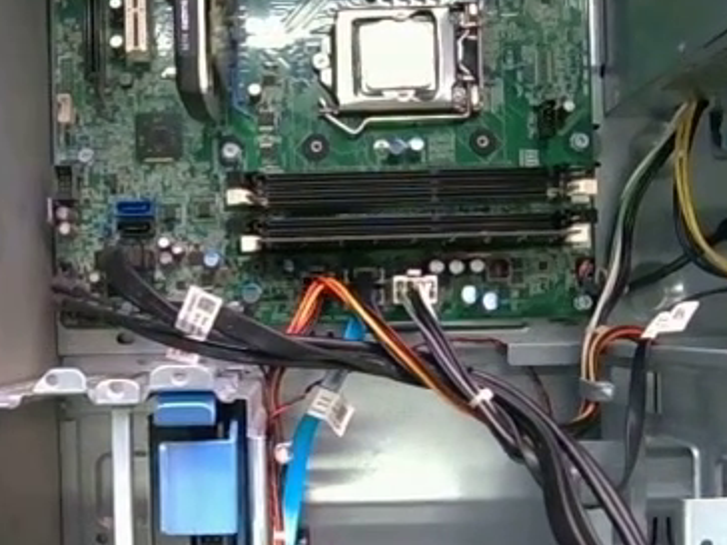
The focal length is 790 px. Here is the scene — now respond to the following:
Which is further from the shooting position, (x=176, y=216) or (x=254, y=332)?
(x=176, y=216)

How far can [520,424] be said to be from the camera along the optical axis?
306 mm

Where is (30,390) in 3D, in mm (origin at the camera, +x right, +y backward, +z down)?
(-95, -215, 33)

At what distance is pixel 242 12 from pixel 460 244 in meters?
0.144

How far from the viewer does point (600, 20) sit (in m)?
0.383

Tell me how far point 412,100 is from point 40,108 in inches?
6.53

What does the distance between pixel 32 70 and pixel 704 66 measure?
27.0 cm

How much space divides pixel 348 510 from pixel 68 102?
0.751ft

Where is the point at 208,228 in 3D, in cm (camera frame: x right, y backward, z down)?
(-7.0, -35.6, -2.0)

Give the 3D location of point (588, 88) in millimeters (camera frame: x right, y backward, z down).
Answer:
(100, -377, -82)

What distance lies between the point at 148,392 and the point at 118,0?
0.212 metres

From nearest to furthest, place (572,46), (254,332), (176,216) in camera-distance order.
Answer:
(254,332) < (176,216) < (572,46)

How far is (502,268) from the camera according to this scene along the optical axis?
1.188 feet

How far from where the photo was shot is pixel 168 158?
356mm

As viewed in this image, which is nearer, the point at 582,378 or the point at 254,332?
the point at 254,332

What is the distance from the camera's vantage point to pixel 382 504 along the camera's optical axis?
0.373 metres

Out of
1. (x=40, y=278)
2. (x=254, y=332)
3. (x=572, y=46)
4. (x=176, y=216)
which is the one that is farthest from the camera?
(x=572, y=46)

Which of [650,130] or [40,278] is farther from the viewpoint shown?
[650,130]

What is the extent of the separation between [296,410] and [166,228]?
0.341ft

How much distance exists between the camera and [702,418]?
0.278 m

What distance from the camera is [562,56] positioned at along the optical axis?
37.7cm

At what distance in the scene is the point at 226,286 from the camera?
1.165ft

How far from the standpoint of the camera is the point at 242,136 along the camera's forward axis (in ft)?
1.185
